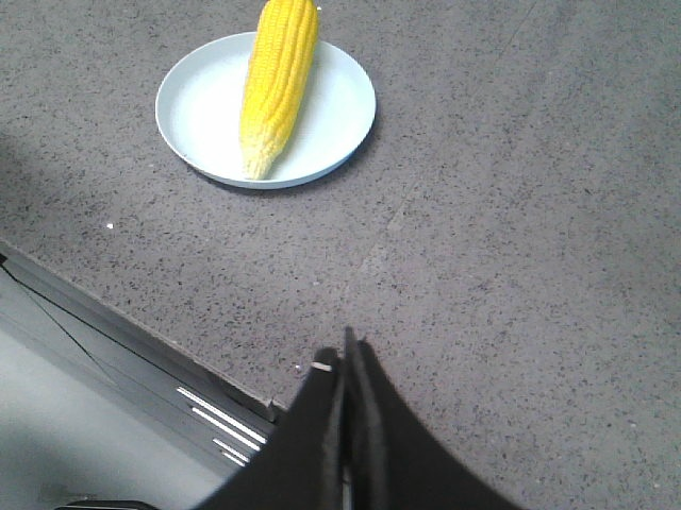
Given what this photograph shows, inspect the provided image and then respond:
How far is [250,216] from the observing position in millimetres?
397

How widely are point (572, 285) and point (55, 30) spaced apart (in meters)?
0.52

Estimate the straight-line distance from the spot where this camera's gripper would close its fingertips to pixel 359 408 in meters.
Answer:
0.03

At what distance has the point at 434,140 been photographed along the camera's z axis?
0.45 meters

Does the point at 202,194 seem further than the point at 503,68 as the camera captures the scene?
No

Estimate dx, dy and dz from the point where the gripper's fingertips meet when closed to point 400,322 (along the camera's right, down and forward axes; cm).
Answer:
(4.0, 2.2, 23.7)

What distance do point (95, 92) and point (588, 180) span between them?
1.399 feet

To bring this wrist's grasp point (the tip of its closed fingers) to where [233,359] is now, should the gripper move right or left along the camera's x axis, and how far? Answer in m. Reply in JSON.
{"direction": "left", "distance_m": 0.069}

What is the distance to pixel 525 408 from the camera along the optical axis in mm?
325

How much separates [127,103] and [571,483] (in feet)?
1.44

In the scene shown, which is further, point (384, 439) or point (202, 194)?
point (202, 194)

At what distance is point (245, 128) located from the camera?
40.1cm

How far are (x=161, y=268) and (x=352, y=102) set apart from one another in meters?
0.21

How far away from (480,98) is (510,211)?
0.425 feet

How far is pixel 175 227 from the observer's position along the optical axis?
1.274ft

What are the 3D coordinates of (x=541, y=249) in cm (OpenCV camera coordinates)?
(15.1, 0.5, 39.1)

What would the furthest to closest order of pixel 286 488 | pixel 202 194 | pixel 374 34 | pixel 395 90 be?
pixel 374 34 → pixel 395 90 → pixel 202 194 → pixel 286 488

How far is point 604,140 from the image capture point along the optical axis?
1.496 ft

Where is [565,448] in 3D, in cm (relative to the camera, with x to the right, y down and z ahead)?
(13.5, 12.2, 31.3)

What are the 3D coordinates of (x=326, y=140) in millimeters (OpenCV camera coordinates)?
(-9, -85, 437)

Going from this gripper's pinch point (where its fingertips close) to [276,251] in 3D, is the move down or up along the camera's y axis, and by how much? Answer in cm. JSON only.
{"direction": "up", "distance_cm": 2.6}

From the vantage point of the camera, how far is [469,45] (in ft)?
1.72

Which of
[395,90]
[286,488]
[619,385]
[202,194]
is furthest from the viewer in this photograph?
[395,90]

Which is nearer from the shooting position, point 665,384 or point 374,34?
point 665,384

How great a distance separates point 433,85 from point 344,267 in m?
0.21

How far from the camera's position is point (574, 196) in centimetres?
42.1

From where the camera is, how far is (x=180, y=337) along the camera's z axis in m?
0.34
